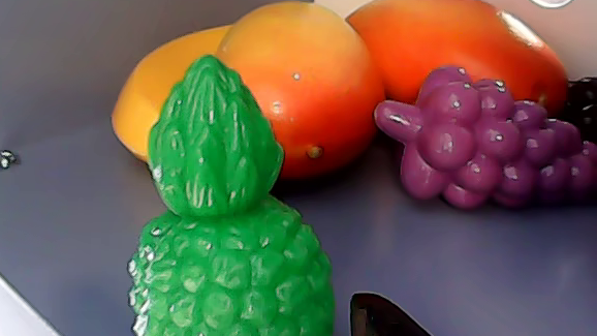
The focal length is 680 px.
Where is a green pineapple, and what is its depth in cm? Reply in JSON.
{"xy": [230, 297], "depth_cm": 12.4}
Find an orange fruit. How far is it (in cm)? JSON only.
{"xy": [297, 80], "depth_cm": 21.7}
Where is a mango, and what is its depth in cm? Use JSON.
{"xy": [452, 38], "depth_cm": 26.2}
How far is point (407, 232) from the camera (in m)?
0.221
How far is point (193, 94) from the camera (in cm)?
12.8
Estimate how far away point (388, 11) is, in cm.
28.9
